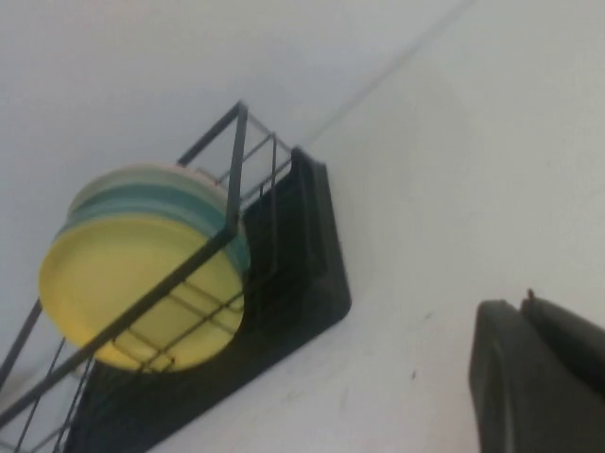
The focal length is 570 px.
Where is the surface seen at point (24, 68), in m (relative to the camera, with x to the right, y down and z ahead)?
(-0.319, -0.195, 0.679)

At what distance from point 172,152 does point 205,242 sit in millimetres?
288

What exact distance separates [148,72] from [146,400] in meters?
0.38

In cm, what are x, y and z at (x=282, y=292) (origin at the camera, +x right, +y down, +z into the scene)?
(-1.1, 5.3, 50.5)

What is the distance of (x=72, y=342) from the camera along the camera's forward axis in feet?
1.84

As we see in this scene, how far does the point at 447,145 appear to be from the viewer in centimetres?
52.3

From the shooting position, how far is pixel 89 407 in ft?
2.14

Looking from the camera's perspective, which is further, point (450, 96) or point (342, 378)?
point (450, 96)

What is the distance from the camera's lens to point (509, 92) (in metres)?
0.50

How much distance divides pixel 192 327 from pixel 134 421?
0.12 metres

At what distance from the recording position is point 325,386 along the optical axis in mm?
430

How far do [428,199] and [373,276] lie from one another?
3.23 inches

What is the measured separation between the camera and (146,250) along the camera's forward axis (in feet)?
1.67

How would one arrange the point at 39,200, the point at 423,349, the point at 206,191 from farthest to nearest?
the point at 39,200 > the point at 206,191 > the point at 423,349

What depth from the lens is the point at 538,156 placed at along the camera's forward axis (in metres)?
0.42

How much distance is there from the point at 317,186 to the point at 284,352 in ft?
0.64

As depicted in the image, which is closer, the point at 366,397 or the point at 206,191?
the point at 366,397

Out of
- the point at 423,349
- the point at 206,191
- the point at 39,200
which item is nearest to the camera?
the point at 423,349

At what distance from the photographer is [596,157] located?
1.233 ft

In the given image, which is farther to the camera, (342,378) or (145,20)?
(145,20)

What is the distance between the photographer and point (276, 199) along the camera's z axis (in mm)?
634

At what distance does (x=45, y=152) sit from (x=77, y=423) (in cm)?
33.8

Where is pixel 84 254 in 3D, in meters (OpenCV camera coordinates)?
(-0.187, 0.019, 0.512)
